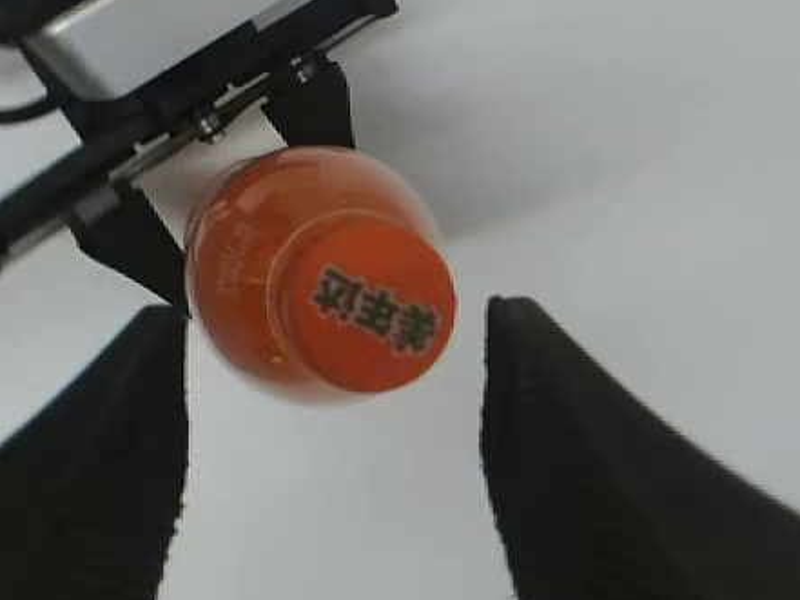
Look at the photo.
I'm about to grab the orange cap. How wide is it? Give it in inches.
1.2 inches
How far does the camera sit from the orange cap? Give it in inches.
5.8 inches
